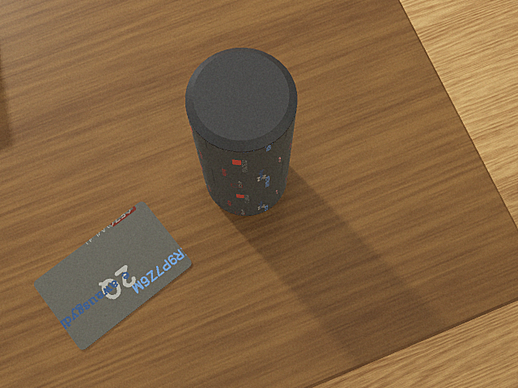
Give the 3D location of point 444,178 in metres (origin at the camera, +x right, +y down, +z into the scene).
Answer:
(0.121, -0.010, 0.448)

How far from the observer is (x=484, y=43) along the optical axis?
4.182ft

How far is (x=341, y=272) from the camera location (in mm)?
432

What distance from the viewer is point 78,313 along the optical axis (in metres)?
0.424

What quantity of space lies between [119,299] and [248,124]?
16.9 centimetres

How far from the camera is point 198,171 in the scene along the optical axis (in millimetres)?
450

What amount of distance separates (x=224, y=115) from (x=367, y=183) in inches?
6.29

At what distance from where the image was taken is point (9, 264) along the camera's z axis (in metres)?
0.433

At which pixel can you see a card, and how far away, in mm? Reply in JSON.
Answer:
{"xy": [112, 275], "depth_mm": 431}

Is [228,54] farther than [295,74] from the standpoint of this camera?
No

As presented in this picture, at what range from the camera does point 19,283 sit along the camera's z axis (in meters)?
0.430

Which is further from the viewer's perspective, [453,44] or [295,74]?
[453,44]

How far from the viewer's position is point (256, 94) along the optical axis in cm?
31.9

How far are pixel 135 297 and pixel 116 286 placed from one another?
0.046 feet

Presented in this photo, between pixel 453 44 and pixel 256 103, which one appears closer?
pixel 256 103

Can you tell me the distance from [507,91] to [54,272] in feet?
3.378

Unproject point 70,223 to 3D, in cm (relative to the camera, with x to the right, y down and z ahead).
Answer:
(-12.1, 1.9, 44.0)

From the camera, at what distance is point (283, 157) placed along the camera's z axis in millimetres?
357
